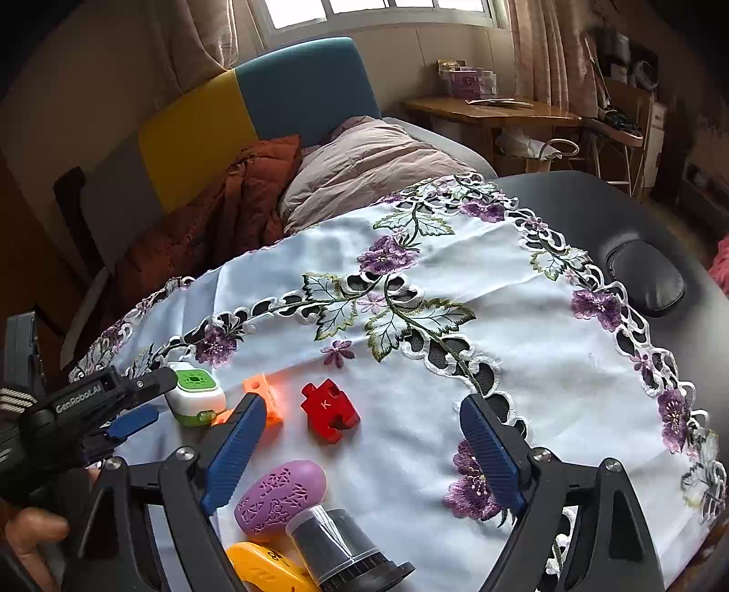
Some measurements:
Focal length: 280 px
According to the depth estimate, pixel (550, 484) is 54 mm from the camera.
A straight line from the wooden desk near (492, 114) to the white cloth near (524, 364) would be 756 mm long.
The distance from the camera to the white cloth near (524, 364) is 188 mm.
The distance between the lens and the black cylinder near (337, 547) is 107 mm.
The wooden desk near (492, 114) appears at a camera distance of 567 mm.
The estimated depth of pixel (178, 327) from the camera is 307 mm.
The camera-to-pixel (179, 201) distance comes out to 687 mm.
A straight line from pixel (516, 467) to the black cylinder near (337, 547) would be 101 mm long.
